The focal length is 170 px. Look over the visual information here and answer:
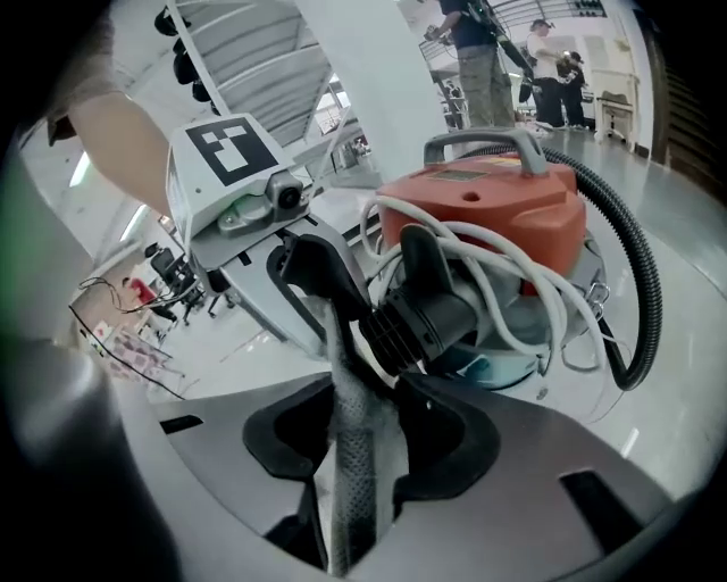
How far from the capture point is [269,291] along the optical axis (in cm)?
11.0

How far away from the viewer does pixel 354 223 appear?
2.874ft

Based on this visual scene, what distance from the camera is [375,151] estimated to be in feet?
1.859
